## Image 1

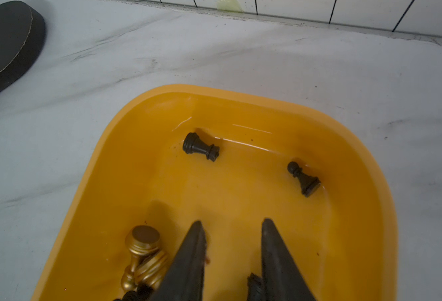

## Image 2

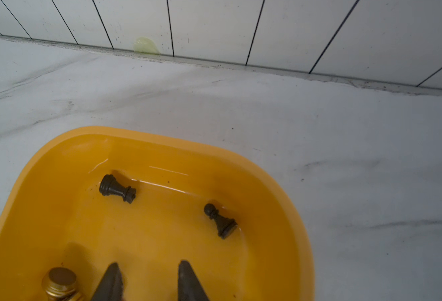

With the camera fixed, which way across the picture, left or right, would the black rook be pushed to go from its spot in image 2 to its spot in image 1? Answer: right
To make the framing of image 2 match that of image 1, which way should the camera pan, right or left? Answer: left
